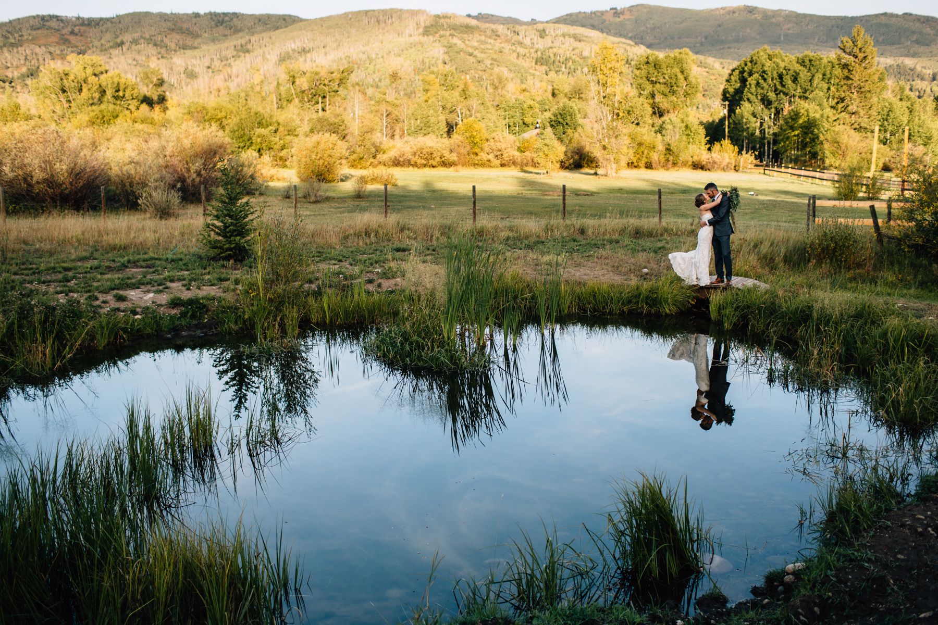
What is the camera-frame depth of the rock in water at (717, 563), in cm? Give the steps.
Opposite edges: (703, 564), (732, 565)
Real span parallel to the image plane: about 19.5 cm
Span in pixels = sqrt((732 - 703)^2 + (565 - 564)^2) = 29 px
Focal length: about 650 px
Depth = focal length * real span / span in pixels = 650 * 19.5 / 29 = 437.1 cm
